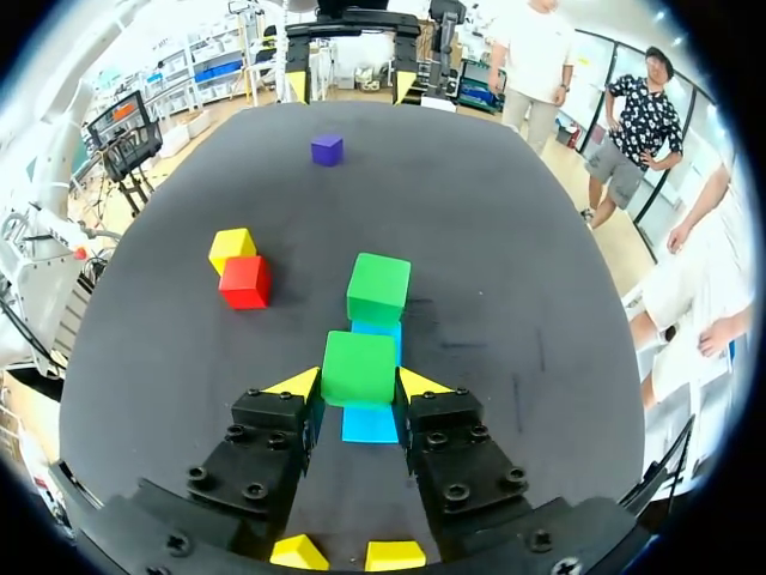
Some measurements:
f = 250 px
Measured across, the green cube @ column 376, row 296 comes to 3 cm.
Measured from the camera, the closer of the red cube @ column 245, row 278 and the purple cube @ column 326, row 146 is the red cube.
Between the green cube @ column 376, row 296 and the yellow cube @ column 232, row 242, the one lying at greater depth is the yellow cube.
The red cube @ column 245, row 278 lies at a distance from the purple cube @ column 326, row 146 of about 20 cm.
